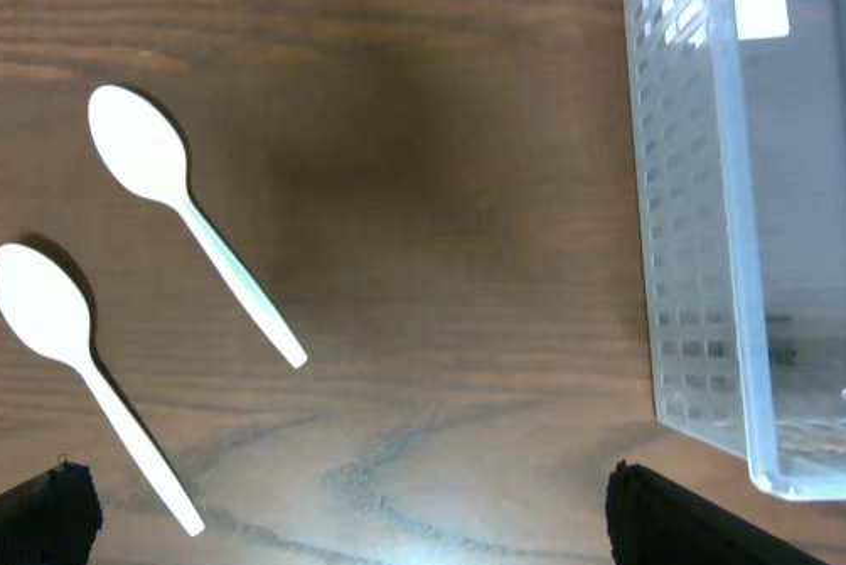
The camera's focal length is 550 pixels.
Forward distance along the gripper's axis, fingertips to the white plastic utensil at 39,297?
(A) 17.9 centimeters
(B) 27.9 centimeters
A
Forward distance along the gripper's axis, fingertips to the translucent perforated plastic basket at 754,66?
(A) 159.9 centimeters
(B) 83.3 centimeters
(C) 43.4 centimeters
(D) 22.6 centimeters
D
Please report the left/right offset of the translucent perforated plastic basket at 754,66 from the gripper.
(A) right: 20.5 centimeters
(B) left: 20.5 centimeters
A
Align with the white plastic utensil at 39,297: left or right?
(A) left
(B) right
A
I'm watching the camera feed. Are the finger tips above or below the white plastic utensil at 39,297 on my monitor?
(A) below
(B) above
A
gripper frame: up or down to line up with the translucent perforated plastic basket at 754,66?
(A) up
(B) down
A
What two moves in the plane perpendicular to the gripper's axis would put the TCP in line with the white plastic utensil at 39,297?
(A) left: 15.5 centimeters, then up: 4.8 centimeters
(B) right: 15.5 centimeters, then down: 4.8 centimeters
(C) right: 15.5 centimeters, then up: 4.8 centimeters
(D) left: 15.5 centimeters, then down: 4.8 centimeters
D
